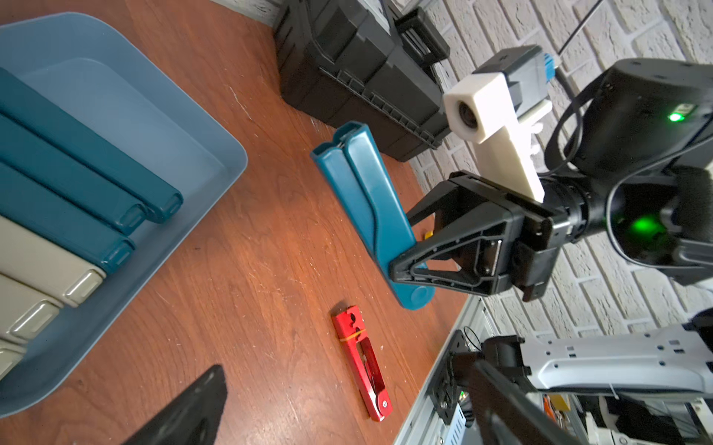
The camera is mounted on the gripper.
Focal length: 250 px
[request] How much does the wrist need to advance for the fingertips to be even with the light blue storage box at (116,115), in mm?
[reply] 219
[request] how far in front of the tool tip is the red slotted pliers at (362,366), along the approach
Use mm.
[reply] 167
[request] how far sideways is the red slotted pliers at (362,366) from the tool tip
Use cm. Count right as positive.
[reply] +1.6
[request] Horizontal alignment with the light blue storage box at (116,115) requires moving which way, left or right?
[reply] left
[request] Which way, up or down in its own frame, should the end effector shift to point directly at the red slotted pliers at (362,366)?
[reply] down
